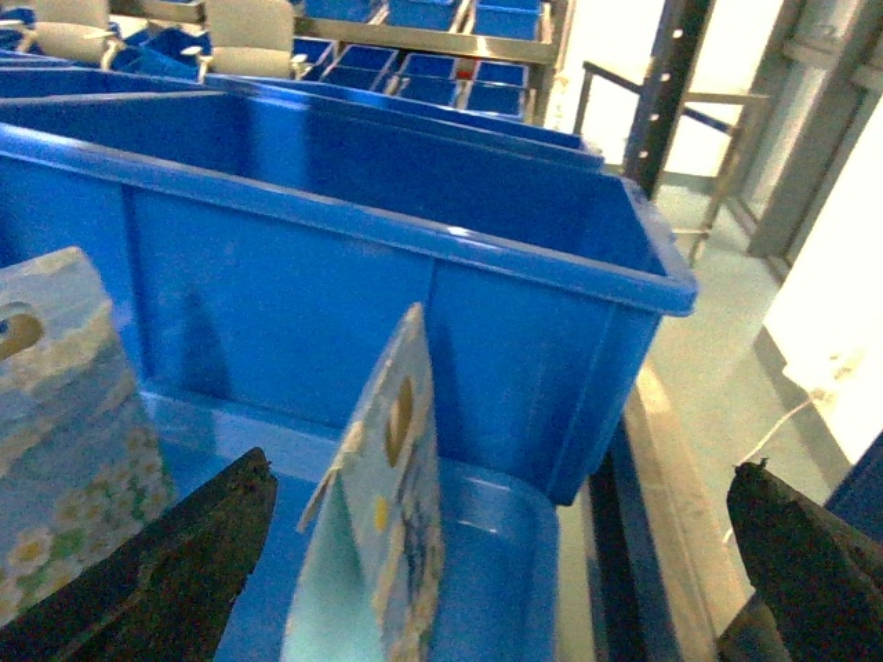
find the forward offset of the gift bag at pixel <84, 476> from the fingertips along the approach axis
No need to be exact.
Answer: 11 centimeters
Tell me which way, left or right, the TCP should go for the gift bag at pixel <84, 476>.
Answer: Left
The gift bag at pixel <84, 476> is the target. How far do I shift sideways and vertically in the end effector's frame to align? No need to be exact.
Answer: Left by 18 centimeters, then down by 11 centimeters
